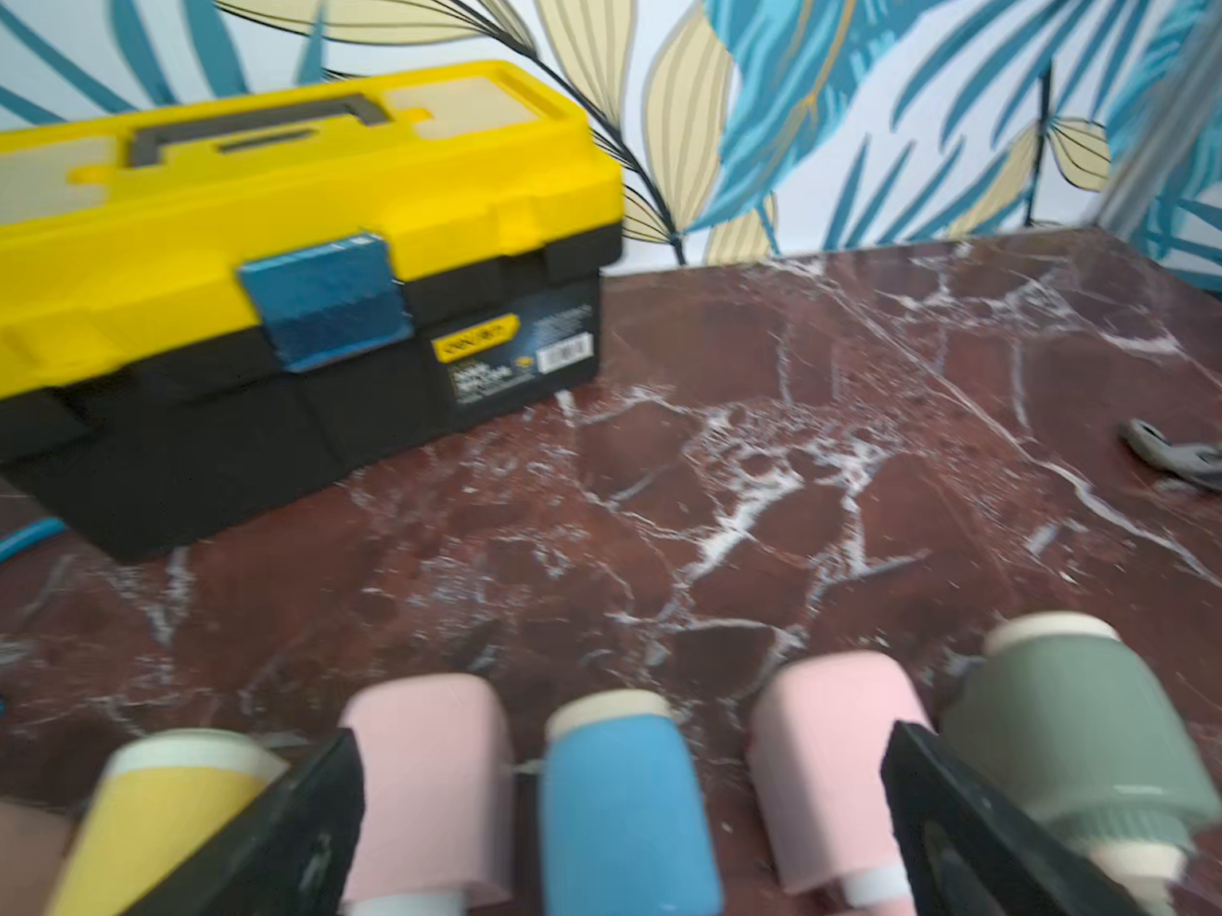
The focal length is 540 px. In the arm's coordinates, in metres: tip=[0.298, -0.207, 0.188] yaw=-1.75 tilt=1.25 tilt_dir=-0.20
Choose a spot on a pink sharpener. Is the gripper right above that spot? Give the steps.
Pink sharpener: at (830, 706)
Going straight down, the gripper lands at: (609, 855)
Error right in the picture ≈ 0.083 m
Error up in the picture ≈ 0.043 m
Picture right, in the arm's axes = (cos(yaw), sin(yaw)) = (cos(-1.75), sin(-1.75)) = (-0.178, -0.984)
Picture up, in the arm's axes = (-sin(yaw), cos(yaw)) = (0.984, -0.178)
Move = error right * picture right + error up * picture up = 0.083 * (-0.178, -0.984) + 0.043 * (0.984, -0.178) = (0.028, -0.089) m
Goal = tip + move = (0.298, -0.207) + (0.028, -0.089) = (0.326, -0.296) m
Length of the move = sqrt(0.028^2 + (-0.089)^2) = 0.093 m
Lined up (within 0.02 m)? 0.093 >= 0.02, so no
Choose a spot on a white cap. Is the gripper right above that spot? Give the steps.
White cap: at (1048, 623)
Going straight down, the gripper lands at: (609, 855)
Error right in the picture ≈ 0.185 m
Error up in the picture ≈ 0.076 m
Picture right, in the arm's axes = (cos(yaw), sin(yaw)) = (cos(-1.75), sin(-1.75)) = (-0.178, -0.984)
Picture up, in the arm's axes = (-sin(yaw), cos(yaw)) = (0.984, -0.178)
Move = error right * picture right + error up * picture up = 0.185 * (-0.178, -0.984) + 0.076 * (0.984, -0.178) = (0.042, -0.196) m
Goal = tip + move = (0.298, -0.207) + (0.042, -0.196) = (0.340, -0.403) m
Length of the move = sqrt(0.042^2 + (-0.196)^2) = 0.200 m
Lined up (within 0.02 m)? 0.200 >= 0.02, so no
